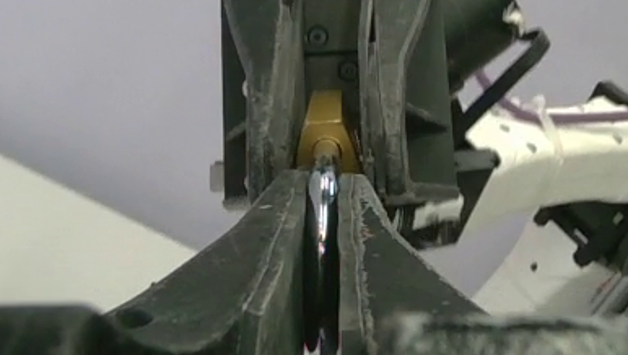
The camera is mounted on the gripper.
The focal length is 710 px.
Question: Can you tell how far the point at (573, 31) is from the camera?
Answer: It's roughly 82.2 cm from the lens.

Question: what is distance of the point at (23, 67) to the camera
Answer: Estimated at 85.7 cm.

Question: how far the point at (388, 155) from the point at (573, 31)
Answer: I'd say 74.6 cm.

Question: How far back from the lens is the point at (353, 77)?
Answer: 22.7 cm, roughly.

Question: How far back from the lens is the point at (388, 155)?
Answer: Roughly 16.0 cm.

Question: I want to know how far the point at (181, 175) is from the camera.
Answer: Close to 90.6 cm.

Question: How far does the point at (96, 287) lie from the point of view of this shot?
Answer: Close to 75.9 cm.

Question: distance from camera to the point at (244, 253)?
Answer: Roughly 9.8 cm from the viewpoint.

